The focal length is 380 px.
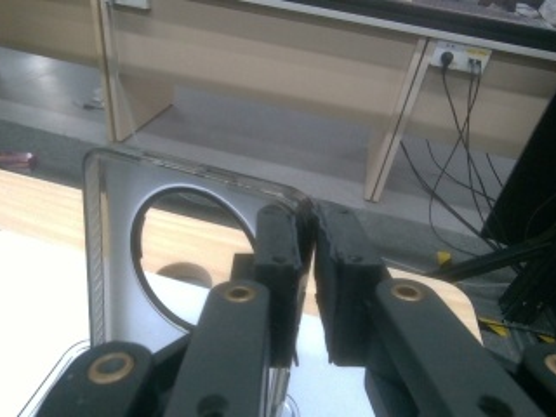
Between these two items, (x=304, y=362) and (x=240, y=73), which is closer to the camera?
(x=304, y=362)

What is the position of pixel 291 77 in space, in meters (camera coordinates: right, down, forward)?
(0.049, -0.503, 1.451)

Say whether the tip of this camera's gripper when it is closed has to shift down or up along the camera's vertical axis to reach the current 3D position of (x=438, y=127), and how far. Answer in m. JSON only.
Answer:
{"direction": "up", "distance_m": 0.301}

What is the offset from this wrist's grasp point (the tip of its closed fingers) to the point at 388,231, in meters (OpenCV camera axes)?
(0.435, 0.087, 1.413)

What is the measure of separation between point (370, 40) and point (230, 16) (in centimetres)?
51.3

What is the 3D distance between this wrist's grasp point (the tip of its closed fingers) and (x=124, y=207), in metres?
0.056

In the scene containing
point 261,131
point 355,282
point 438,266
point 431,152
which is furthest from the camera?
point 261,131

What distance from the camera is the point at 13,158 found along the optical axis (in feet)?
4.855

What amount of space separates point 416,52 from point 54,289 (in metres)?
1.332

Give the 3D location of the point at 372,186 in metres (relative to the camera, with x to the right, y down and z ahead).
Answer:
(0.405, -0.093, 1.630)

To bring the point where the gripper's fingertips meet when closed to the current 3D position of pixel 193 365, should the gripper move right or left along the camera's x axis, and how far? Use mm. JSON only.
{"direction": "left", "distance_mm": 18}

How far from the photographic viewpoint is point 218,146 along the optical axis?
1872 mm

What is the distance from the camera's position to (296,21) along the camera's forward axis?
133.3 centimetres

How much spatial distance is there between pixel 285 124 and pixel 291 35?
2.778ft

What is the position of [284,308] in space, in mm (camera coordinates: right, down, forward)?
(1, 20, 76)

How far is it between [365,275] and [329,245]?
1.2 cm

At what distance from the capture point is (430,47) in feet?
4.140

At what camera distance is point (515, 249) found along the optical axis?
110.5 cm

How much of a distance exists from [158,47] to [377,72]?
0.854 meters

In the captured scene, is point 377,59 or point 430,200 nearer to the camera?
point 377,59

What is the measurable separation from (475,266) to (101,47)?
158.7 cm

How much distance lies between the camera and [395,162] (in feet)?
6.564

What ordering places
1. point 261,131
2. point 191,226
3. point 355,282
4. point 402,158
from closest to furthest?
1. point 355,282
2. point 191,226
3. point 402,158
4. point 261,131

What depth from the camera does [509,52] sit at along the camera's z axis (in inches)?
47.07

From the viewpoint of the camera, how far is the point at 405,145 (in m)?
1.785

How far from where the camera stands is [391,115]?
56.41 inches

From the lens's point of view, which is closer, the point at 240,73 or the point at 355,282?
the point at 355,282
